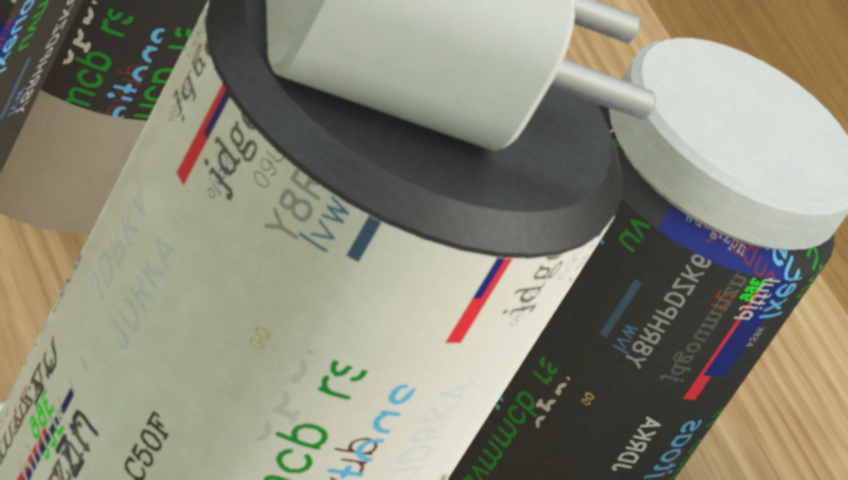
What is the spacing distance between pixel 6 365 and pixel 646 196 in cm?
16.1

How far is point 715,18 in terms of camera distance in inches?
111.14

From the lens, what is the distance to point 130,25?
0.705 metres

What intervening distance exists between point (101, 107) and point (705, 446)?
0.202 metres

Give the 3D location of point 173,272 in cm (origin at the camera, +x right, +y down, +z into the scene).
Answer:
(-3.5, 0.5, 40.4)

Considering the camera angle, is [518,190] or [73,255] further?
[73,255]

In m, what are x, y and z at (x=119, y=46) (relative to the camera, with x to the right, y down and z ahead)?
(-0.075, -0.048, 0.709)

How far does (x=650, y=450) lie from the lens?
70.4cm

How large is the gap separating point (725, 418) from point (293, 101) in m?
0.447

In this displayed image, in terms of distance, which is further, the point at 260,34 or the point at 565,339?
the point at 565,339

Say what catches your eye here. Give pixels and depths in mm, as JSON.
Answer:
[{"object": "jar", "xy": [676, 273], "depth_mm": 669}]

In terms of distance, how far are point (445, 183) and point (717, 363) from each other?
1.010 ft

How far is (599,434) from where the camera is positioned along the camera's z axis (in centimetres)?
69.7

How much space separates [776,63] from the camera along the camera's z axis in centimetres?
280.9

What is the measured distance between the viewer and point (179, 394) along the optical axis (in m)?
0.409

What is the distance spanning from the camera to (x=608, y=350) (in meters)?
0.684

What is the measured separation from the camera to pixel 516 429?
2.309 ft

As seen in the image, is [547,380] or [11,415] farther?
[547,380]
